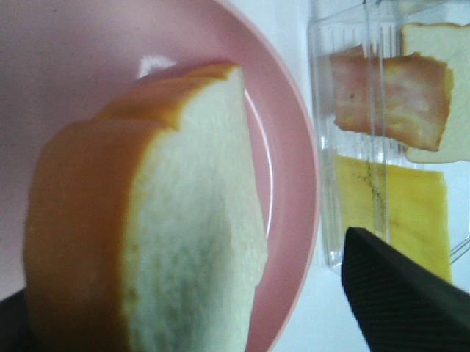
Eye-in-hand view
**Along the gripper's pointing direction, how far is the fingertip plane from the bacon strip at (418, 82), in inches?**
2.6

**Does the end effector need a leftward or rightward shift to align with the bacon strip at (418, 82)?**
right

